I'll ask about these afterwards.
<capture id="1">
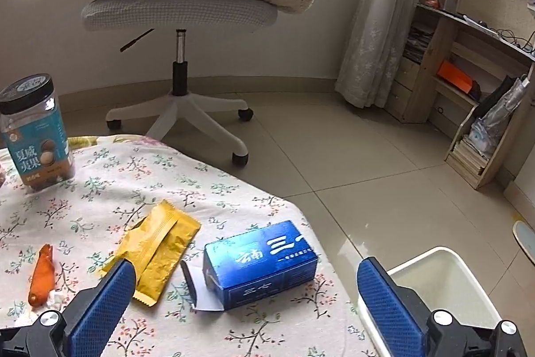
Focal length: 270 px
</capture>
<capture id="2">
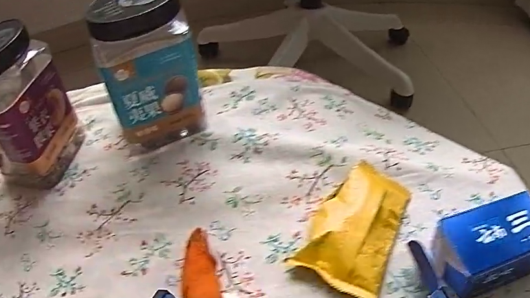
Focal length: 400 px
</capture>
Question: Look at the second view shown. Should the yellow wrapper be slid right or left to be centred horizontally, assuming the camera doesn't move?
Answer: Left.

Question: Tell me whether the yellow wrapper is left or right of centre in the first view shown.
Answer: Left.

